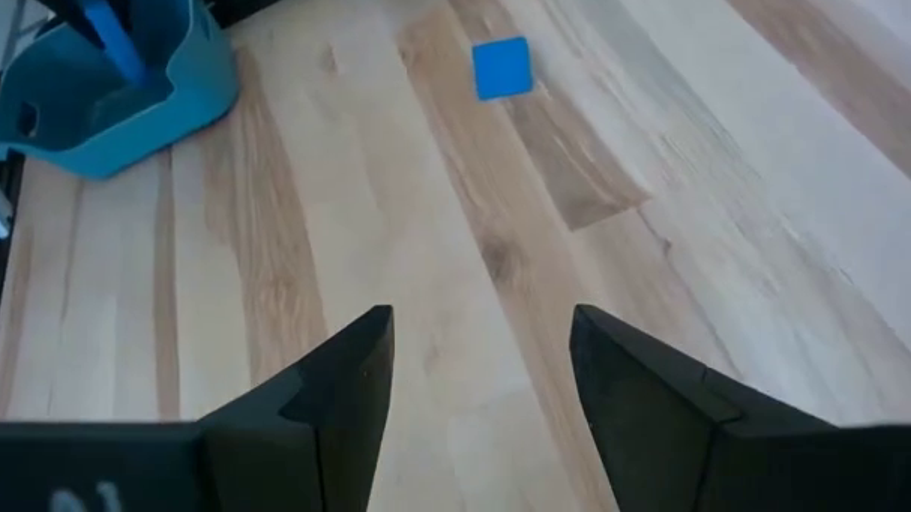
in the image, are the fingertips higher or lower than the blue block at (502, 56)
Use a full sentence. In the image, the fingertips appear lower than the blue block at (502, 56).
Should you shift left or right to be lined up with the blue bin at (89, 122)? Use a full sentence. To bring the tool in line with the blue bin at (89, 122), nudge it left.
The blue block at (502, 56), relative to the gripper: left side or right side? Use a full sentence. Measured against the claw, the blue block at (502, 56) lies right.
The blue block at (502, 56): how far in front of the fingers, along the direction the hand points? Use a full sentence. The blue block at (502, 56) lies ahead of the gripper tips, along the gripper axis, by 19.7 cm.
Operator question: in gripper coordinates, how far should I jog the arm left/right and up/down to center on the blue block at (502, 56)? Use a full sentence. In the gripper's own frame, pointing the fingers straight at the blue block at (502, 56) calls for a shift of 2.5 cm right and 6.0 cm up.
